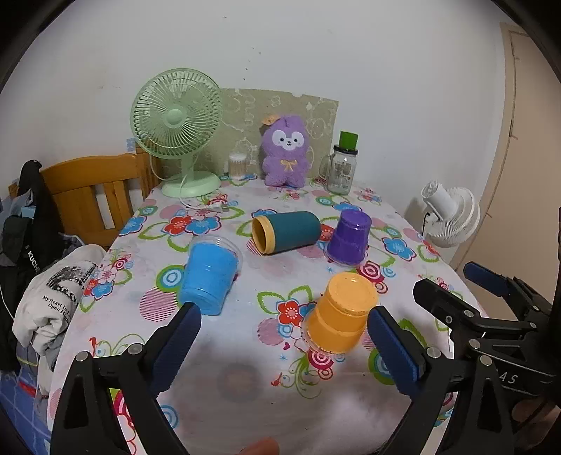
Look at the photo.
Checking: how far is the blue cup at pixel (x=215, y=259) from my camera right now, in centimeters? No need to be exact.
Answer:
About 25 cm.
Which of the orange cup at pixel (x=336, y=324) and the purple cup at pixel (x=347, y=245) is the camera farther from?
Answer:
The purple cup.
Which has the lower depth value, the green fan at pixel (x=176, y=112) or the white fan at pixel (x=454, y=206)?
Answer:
I'd say the green fan.
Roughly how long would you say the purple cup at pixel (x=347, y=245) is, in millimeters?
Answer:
About 91 mm, I think.
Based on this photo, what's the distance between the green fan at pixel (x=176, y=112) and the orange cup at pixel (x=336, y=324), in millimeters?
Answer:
They're about 463 mm apart.
